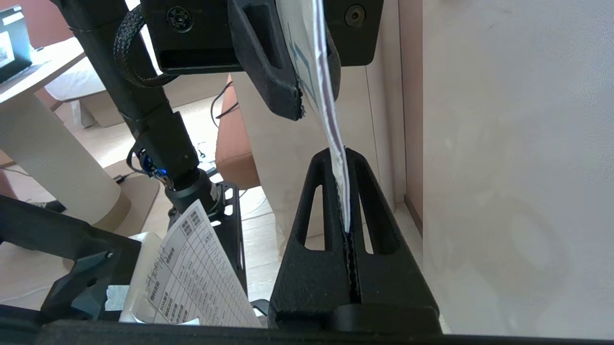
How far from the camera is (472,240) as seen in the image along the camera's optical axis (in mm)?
561

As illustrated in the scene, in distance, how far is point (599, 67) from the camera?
235mm

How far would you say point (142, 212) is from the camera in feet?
5.195

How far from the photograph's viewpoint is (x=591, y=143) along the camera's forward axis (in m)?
0.262

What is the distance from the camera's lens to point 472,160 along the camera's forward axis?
466mm

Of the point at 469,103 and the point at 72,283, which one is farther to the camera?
the point at 469,103

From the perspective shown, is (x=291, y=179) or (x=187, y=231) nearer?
(x=187, y=231)

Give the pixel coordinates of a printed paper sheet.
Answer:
(202, 278)

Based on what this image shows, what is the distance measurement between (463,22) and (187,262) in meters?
0.409

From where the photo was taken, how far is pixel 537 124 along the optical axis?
316 mm

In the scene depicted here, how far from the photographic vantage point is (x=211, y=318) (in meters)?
0.256

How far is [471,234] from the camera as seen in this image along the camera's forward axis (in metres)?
0.556

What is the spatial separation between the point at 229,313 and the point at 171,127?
0.827 ft

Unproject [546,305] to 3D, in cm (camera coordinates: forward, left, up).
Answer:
(40.2, -31.4, -17.4)

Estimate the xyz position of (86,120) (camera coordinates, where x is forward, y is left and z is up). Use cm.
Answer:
(273.0, 199.2, 48.5)

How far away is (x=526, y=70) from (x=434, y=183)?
370 millimetres

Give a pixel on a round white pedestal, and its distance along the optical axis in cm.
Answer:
(52, 162), 124.8 cm

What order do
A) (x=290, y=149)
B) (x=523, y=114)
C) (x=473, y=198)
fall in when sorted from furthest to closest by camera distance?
(x=290, y=149) > (x=473, y=198) > (x=523, y=114)

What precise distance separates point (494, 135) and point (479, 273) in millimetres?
310
